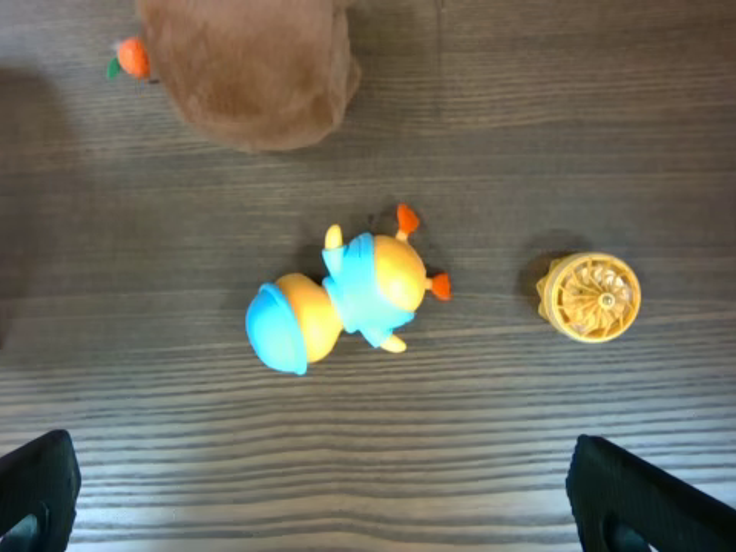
Operator: Suppose a half-photo thumbnail must include the yellow toy near 588,289. Which half, left or right, should it show?
Robot: right
Operator: Would it be wrong to deny that the brown plush toy near 255,66 is to the left of the yellow toy near 588,289, from the camera's perspective?
Robot: yes
Operator: Hit the brown plush toy near 255,66 sideways toward the farthest side edge of the frame. Which way is that, right or left?
Robot: right
Operator: In pixel coordinates with the origin at the top-left and y increasing downward, which has the larger y value: the brown plush toy near 255,66 or the yellow toy near 588,289?
Robot: the yellow toy
